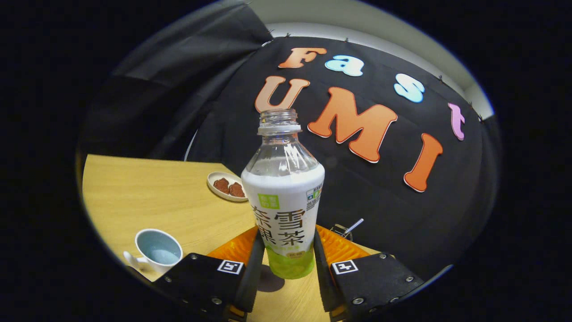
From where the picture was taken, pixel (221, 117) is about 874 mm away.
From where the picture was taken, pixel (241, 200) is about 481 mm away.
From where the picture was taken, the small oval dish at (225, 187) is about 522 mm away.
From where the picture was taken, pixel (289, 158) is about 87 mm away.
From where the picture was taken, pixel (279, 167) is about 84 mm away.
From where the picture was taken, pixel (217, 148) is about 857 mm away.
